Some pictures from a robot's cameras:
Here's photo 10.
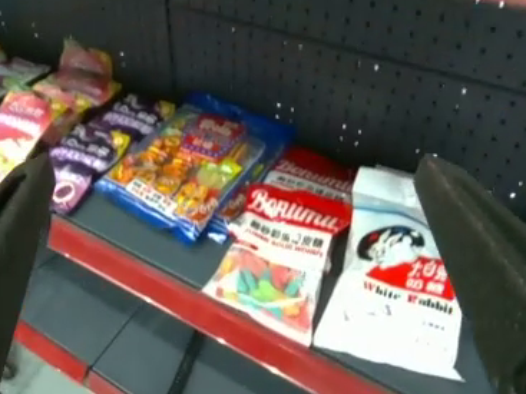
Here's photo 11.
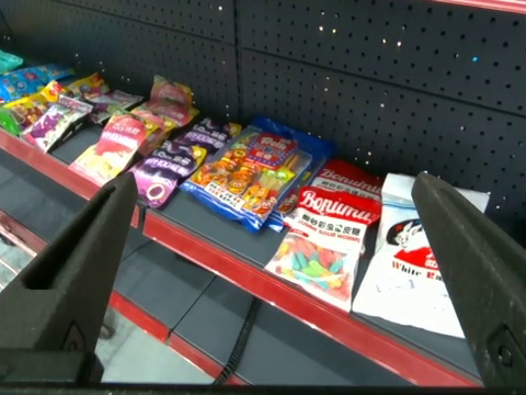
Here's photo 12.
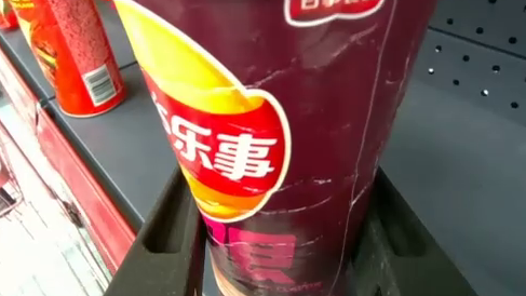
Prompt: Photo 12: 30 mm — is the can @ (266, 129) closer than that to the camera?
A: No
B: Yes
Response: A

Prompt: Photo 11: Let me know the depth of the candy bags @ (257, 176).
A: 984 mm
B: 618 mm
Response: B

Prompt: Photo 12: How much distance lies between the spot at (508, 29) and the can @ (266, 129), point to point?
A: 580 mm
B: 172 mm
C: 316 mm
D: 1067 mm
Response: C

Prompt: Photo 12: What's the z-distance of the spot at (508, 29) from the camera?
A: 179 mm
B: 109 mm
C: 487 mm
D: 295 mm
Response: D

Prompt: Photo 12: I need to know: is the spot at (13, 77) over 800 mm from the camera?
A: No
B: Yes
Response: A

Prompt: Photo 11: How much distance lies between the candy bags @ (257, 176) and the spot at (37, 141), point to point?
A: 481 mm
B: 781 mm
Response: A

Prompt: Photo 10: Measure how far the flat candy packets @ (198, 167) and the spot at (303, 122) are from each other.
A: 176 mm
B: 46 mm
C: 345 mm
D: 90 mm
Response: A

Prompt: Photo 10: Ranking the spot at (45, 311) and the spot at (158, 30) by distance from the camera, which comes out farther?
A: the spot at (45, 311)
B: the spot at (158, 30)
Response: A

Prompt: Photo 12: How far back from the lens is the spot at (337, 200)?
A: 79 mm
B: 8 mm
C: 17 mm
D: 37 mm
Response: A

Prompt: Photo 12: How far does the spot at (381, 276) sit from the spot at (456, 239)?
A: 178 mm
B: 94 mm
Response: A

